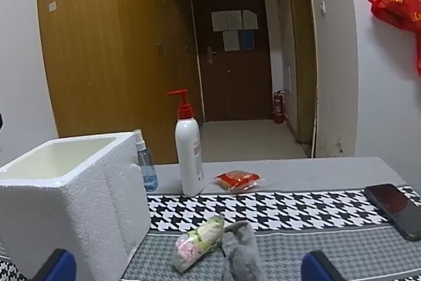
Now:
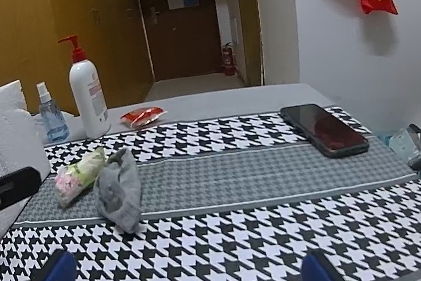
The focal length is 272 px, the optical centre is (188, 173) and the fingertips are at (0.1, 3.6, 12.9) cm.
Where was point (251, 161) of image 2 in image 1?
[349, 241]
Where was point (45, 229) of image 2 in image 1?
out of view
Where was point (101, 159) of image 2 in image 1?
[220, 229]
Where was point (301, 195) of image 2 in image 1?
[391, 275]
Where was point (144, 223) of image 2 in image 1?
out of view
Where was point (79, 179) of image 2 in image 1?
[199, 247]
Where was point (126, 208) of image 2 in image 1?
out of view
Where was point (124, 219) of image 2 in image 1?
out of view
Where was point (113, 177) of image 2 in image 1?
[251, 255]
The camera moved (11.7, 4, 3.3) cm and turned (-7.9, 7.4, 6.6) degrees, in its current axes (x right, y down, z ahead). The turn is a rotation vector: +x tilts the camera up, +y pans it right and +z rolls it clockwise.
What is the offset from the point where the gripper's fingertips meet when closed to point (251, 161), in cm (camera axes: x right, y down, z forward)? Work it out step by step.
In image 1: (349, 241)
Lens distortion: too large to triangulate
Depth ≈ 34.6 cm
Right of the camera ≈ 8.2 cm
Down from the camera ≈ -1.6 cm
Offset = (right, down, depth) - fingertips = (8.2, -1.6, 34.6) - (0.1, 3.6, 12.9) = (8.1, -5.2, 21.7) cm
Is that point where the fingertips would close? no
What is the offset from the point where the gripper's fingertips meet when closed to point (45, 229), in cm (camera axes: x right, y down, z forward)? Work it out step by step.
In image 1: out of view, so can't triangulate
Depth ≈ 29.2 cm
Right of the camera ≈ -17.2 cm
Down from the camera ≈ 6.7 cm
Offset = (right, down, depth) - fingertips = (-17.2, 6.7, 29.2) - (0.1, 3.6, 12.9) = (-17.3, 3.1, 16.3) cm
Is that point where the fingertips would close? no
